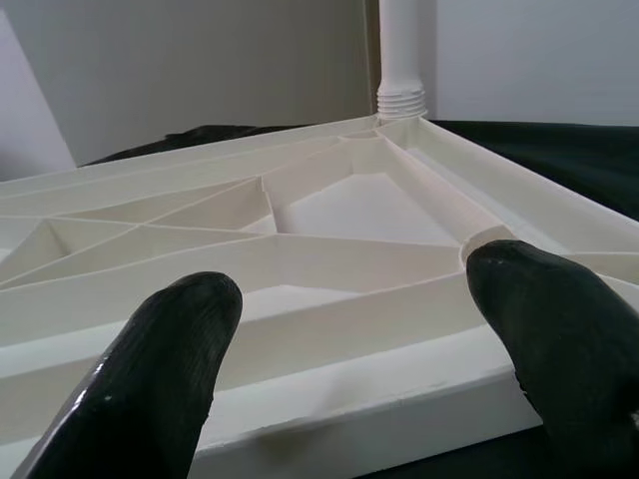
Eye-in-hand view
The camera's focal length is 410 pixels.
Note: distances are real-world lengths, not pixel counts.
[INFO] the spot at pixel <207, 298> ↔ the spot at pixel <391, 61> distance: 36 cm
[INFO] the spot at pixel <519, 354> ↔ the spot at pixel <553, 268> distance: 2 cm
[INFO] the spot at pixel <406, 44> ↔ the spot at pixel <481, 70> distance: 12 cm
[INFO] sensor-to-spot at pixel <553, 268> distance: 7 cm
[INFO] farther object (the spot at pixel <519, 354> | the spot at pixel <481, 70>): The spot at pixel <481, 70>
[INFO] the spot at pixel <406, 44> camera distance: 38 cm
